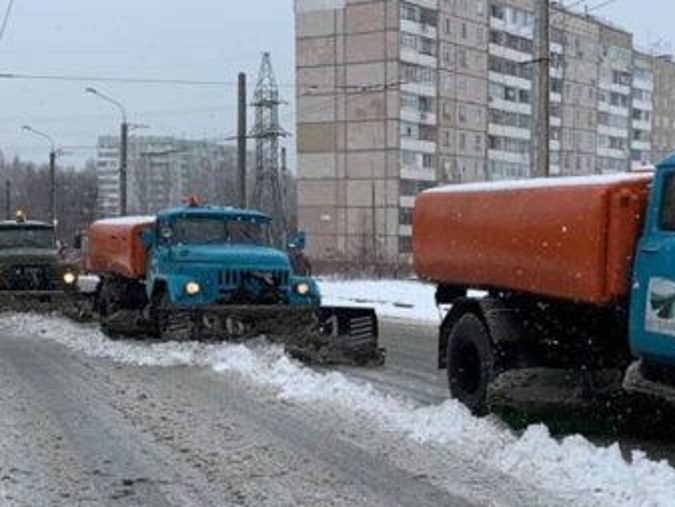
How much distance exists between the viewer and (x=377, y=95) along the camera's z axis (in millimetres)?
79218

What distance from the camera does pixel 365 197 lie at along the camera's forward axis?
266ft

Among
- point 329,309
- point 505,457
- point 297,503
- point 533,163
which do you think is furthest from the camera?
point 533,163

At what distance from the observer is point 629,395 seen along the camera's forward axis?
829cm

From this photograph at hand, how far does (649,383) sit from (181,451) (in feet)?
12.0

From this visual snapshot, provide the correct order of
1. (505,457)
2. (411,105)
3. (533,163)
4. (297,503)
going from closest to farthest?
(297,503) < (505,457) < (533,163) < (411,105)

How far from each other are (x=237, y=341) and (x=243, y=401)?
4916 millimetres

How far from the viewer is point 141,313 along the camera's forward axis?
17.7 meters

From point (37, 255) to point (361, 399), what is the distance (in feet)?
50.4

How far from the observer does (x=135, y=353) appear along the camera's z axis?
614 inches

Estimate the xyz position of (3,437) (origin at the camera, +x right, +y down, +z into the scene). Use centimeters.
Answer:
(-272, 153, 893)

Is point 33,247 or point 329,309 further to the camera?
point 33,247

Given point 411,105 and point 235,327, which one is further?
point 411,105

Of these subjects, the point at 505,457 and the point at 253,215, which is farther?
the point at 253,215

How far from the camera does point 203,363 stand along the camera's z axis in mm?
14297

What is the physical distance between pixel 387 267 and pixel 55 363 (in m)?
36.0

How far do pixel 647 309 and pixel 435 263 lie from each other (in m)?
3.43

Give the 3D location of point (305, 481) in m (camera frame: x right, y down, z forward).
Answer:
(-0.22, 1.57, 7.11)

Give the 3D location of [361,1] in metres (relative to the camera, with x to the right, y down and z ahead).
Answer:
(1.98, -18.64, 79.48)

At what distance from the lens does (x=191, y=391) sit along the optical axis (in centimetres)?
1159

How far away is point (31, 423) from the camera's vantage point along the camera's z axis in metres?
9.63

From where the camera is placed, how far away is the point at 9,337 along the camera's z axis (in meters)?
19.2

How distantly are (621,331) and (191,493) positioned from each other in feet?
12.4
